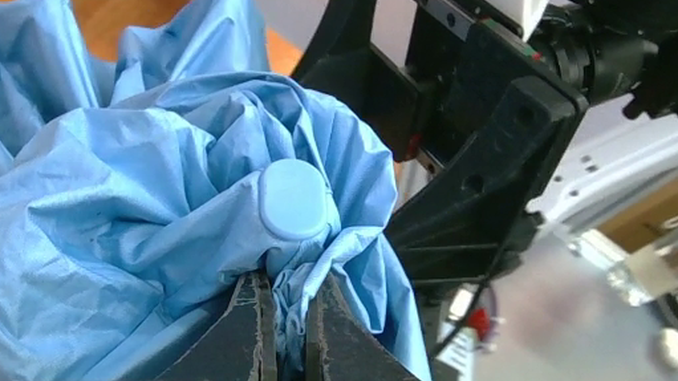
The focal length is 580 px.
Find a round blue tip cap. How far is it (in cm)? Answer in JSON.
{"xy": [289, 186], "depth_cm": 12.5}
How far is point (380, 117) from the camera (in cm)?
30.6
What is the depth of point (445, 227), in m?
0.242
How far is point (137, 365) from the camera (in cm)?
12.3
